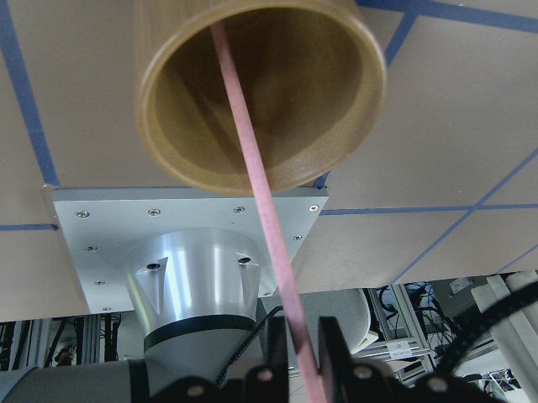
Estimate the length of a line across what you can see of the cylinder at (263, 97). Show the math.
Real size ≈ 7.7 cm
Edge pixels: (139, 97), (382, 97)
Size in pixels = 382 - 139 = 243 px
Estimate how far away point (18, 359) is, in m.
0.993
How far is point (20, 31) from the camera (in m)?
0.213
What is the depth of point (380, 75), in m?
0.122
